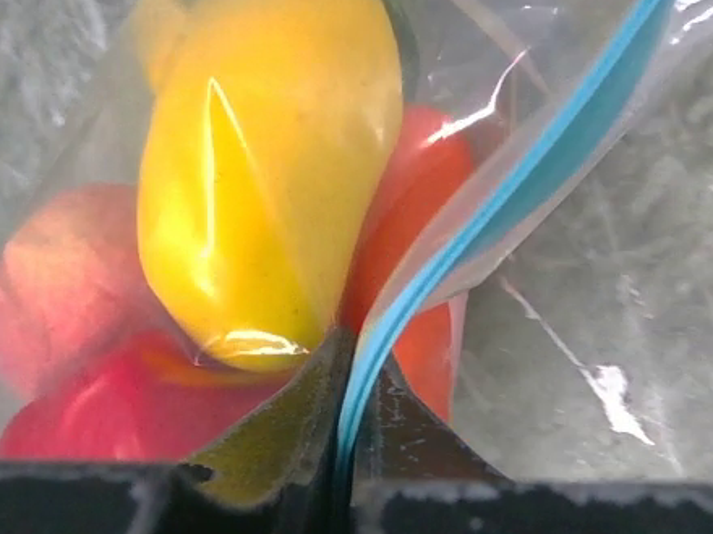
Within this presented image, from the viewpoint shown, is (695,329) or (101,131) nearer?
(695,329)

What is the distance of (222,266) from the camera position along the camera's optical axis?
157 mm

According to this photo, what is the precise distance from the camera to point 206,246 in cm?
15.7

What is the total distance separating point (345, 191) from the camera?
6.32 inches

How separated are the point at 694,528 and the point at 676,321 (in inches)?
10.26

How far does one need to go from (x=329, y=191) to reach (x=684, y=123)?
16.7 centimetres

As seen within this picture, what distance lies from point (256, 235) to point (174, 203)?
0.067 ft

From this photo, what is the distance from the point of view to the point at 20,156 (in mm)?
344

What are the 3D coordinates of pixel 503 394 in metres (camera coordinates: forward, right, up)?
(0.292, 0.062, -0.053)

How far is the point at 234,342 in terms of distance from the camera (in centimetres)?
15.8

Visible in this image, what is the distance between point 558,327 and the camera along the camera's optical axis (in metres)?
0.282

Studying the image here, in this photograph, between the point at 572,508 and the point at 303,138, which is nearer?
the point at 572,508

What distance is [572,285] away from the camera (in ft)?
0.911

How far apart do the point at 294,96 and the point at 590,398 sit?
18.7 cm

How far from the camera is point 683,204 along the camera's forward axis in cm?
26.1

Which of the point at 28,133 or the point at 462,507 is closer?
the point at 462,507

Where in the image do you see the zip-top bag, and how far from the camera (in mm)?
(237, 193), 156 mm

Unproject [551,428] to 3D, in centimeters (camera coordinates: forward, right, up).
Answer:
(28.8, 8.2, -6.7)
